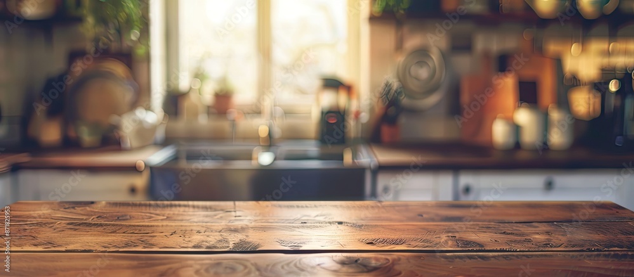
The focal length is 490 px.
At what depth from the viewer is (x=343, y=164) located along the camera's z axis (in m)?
2.04

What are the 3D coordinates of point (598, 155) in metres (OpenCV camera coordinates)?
(1.20, 0.07, 2.07)

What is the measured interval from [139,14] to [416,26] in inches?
56.6

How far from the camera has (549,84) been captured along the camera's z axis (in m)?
2.51

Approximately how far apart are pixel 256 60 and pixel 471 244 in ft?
6.82

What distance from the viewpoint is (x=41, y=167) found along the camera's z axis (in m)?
1.94

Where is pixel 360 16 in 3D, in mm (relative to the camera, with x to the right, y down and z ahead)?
(243, -680, 2713)

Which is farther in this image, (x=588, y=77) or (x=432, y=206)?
(x=588, y=77)

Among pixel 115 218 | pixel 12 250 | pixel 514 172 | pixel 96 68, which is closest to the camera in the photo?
pixel 12 250

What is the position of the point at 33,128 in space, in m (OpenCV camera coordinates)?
(-1.43, -0.05, 2.46)

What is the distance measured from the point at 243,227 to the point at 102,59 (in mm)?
1942

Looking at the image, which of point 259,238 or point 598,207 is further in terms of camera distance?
point 598,207

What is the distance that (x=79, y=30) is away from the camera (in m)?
2.57

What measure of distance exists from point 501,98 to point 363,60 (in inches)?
29.6

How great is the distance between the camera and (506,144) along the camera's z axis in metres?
2.31

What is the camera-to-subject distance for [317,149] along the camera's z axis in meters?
2.40

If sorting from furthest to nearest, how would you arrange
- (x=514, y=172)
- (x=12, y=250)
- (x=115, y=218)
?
(x=514, y=172) > (x=115, y=218) > (x=12, y=250)

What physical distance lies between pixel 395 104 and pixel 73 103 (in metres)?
1.65

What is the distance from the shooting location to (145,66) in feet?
8.44

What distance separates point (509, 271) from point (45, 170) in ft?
6.02

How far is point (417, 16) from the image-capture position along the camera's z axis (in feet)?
7.94

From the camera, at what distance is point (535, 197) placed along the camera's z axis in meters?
2.00

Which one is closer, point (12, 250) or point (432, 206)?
point (12, 250)
